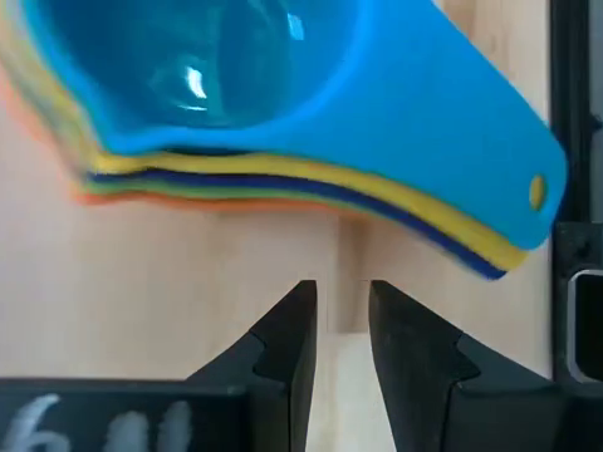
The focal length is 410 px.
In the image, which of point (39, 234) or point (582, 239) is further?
point (582, 239)

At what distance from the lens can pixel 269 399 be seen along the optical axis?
0.04 meters

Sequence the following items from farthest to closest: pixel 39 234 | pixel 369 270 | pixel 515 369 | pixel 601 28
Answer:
1. pixel 601 28
2. pixel 369 270
3. pixel 39 234
4. pixel 515 369

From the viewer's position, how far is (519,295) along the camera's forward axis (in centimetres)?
16.6

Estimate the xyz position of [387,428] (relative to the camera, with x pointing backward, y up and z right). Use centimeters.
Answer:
(-15.2, -7.7, 3.3)

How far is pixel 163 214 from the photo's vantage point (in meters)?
0.14

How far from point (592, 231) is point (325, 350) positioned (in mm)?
123

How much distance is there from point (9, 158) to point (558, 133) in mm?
206

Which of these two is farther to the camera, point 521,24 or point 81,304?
point 521,24

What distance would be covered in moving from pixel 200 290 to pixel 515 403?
0.367 feet

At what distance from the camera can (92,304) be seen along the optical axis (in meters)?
0.13

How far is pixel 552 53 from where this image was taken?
0.17m

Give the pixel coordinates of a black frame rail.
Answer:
[572, 188]

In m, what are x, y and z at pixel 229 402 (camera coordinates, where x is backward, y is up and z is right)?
(-0.035, -0.015, -0.006)

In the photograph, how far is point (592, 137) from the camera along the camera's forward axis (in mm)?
173

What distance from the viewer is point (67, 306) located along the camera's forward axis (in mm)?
130

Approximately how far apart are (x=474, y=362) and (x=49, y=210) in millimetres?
129

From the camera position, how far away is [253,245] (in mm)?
143
